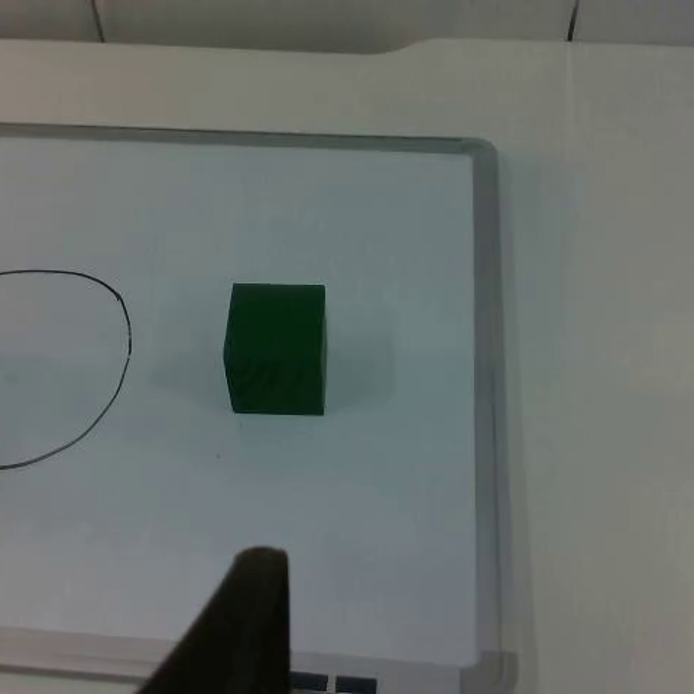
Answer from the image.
Can you estimate how wide the green cube located at column 275, row 333 actually is, in inches? Format: JSON Answer: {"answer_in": 2.0}
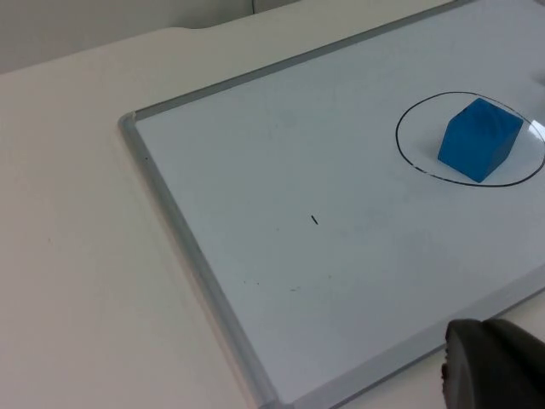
Can you estimate how wide the blue cube located at column 481, row 134 actually is, in inches? Format: JSON Answer: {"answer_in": 2.6}
